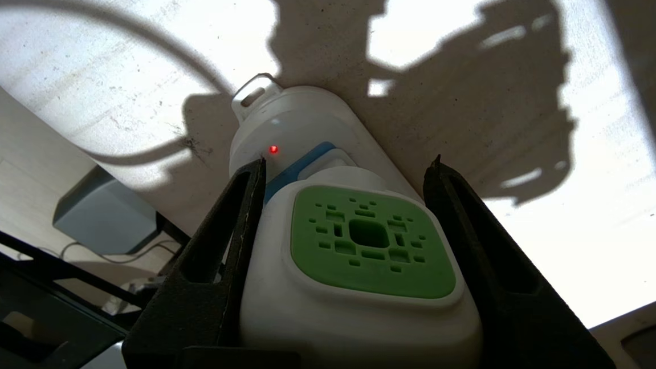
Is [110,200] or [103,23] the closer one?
[103,23]

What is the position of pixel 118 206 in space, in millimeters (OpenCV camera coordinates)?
(-432, 46, 742)

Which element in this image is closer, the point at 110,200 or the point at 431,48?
the point at 431,48

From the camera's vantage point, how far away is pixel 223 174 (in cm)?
16.8

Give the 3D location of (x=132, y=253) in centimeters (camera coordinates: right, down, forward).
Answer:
(-45.5, 16.0, 83.8)

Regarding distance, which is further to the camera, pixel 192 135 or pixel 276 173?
pixel 192 135

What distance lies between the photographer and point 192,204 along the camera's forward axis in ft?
0.579

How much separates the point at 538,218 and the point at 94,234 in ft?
2.891

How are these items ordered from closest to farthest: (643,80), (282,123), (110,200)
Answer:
1. (282,123)
2. (643,80)
3. (110,200)

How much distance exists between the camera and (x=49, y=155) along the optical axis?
3.142ft

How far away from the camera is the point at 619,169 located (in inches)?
6.81

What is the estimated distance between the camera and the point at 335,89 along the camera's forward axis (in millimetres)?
148

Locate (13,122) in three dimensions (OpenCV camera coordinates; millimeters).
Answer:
(-802, -159, 904)

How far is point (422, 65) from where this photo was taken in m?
0.144

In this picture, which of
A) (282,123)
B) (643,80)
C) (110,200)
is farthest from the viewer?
(110,200)

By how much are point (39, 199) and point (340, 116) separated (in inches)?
48.56

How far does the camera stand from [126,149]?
0.160 metres

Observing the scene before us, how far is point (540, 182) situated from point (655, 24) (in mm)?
72

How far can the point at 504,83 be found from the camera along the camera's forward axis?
0.489 feet

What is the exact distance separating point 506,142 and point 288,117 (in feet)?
0.325

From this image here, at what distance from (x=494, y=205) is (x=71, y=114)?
0.196 metres

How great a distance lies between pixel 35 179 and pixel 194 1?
1164mm

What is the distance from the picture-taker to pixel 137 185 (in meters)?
0.171
